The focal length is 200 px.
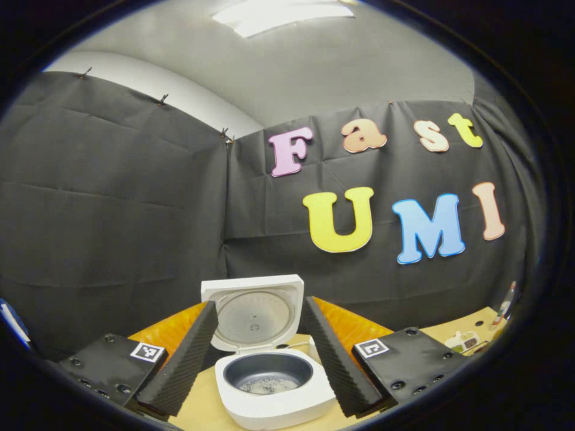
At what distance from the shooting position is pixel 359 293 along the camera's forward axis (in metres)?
0.73

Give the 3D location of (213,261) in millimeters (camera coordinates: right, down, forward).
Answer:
(-410, 300, 988)

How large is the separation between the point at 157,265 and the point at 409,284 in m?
1.11

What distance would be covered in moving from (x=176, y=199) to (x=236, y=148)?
63.7 cm

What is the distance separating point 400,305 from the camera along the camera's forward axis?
637 millimetres

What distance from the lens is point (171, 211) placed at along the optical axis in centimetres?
80.6

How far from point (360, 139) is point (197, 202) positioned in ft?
3.14

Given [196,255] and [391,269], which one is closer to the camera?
[391,269]

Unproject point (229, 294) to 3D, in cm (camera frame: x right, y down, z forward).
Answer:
(-12.0, 19.7, 36.9)

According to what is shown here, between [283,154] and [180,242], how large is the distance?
794 millimetres

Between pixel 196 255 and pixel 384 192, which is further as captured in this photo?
pixel 196 255

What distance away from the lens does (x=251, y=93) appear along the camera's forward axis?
6.987 ft

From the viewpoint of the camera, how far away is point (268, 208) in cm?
101.5

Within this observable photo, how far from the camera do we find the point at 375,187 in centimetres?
80.9

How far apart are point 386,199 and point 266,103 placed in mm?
2485

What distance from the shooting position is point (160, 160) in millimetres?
763

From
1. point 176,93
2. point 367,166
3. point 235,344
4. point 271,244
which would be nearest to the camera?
point 235,344

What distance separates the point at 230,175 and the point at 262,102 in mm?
1927

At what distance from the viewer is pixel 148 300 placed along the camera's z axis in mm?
591

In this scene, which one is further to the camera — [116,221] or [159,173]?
[159,173]

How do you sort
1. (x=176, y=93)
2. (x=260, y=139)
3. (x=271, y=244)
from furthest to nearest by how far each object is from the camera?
(x=176, y=93) > (x=260, y=139) > (x=271, y=244)

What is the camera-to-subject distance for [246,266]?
3.248 ft

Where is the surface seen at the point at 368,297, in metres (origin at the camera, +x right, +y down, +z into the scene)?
(0.368, 0.399, 0.711)
